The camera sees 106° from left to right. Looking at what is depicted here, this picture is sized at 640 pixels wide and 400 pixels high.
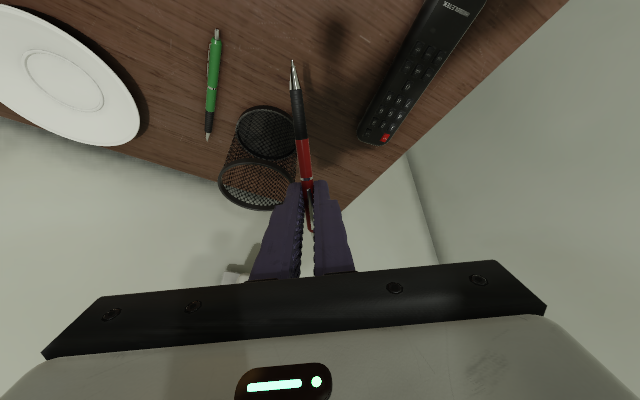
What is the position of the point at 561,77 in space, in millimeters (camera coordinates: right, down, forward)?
(467, -237, 472)

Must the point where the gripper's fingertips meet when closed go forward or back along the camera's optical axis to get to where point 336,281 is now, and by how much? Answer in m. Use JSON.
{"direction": "back", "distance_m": 0.133}

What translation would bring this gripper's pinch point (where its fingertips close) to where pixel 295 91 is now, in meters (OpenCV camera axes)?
(-0.007, -0.069, -0.042)

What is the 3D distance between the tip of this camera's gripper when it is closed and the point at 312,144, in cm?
14.8

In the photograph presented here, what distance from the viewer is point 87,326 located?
6.8 cm

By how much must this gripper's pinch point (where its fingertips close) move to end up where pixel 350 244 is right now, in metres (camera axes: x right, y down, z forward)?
(0.070, 0.094, 0.280)

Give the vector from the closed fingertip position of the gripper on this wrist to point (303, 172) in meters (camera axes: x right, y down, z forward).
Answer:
(-0.004, -0.017, -0.018)

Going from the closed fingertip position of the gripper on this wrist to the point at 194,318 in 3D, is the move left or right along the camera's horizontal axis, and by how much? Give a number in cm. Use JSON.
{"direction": "left", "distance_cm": 2.5}

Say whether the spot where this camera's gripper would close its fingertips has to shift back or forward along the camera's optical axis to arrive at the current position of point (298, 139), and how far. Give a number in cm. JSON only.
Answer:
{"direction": "back", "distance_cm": 2.8}

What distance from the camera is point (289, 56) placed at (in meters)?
0.247

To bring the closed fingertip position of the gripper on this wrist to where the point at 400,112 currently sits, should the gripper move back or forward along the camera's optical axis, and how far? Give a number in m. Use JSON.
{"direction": "forward", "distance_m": 0.068}

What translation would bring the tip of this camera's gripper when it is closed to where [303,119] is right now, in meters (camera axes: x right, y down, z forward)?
(-0.003, -0.053, -0.033)

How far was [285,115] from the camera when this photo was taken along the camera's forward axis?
0.957 ft

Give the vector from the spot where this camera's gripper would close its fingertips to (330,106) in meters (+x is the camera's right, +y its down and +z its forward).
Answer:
(0.022, -0.107, 0.083)

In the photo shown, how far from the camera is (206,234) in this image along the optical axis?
36.2cm

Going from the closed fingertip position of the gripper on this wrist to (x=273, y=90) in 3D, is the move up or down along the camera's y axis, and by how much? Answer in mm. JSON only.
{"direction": "up", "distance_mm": 119}

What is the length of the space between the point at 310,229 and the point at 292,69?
123mm

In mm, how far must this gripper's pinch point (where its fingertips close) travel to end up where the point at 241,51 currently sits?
163
